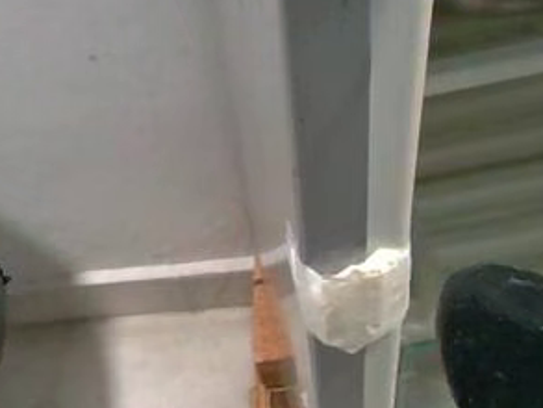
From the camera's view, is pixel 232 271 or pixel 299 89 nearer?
pixel 299 89

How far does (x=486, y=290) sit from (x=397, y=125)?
0.083 meters

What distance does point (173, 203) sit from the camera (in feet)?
2.793

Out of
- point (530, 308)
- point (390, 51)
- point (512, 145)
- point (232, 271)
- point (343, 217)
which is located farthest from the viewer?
point (232, 271)

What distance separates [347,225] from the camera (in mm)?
196

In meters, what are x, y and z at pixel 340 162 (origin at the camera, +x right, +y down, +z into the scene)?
(0.015, -0.009, 0.177)

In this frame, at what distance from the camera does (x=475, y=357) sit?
94 mm

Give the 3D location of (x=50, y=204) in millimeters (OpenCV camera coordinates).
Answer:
(-253, 1, 842)

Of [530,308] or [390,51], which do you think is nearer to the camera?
[530,308]

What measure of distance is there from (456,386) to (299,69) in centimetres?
7.8

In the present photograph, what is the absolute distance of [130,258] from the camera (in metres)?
0.919

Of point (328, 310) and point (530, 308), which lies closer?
point (530, 308)

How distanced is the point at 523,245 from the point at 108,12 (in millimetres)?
417

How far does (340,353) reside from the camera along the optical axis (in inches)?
9.55

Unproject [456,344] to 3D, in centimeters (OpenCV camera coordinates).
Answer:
(2.4, 1.8, 9.9)

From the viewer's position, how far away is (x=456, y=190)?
45.6 cm

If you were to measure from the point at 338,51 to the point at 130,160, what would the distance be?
26.38 inches

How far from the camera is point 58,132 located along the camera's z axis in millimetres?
768

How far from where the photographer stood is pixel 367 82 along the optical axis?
0.528 feet

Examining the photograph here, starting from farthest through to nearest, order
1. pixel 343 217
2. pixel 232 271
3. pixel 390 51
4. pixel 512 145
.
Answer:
pixel 232 271, pixel 512 145, pixel 343 217, pixel 390 51

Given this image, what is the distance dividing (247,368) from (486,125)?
53.8 cm

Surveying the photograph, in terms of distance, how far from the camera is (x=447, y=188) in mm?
458
